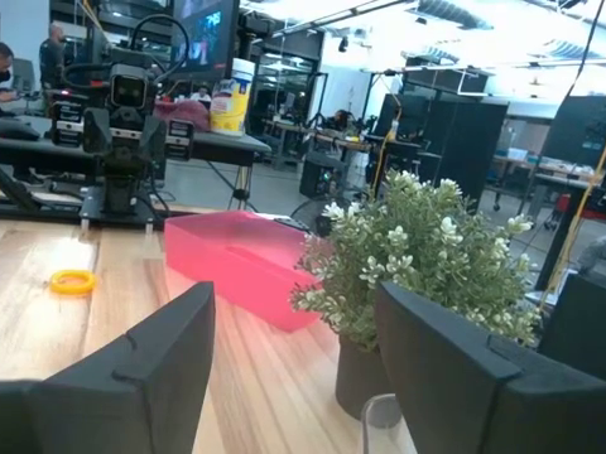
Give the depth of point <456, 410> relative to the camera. That's 7 cm.
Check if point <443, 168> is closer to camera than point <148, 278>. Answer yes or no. no
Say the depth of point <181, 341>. Close to 7 cm.
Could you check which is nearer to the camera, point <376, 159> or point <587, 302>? Point <587, 302> is closest.
